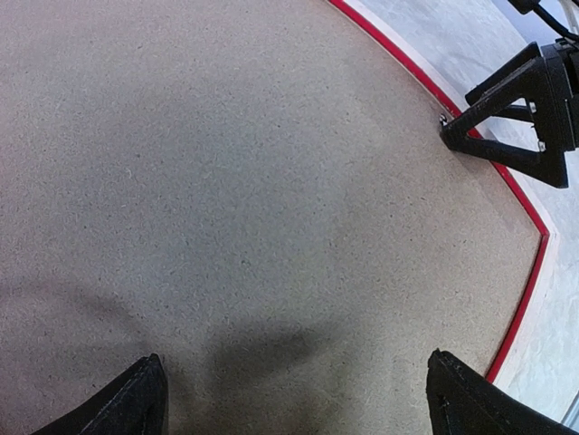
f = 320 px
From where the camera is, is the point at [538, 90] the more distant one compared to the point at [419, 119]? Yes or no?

no

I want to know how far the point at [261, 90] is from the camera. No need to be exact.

15 centimetres

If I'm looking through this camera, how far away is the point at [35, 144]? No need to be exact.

11 centimetres

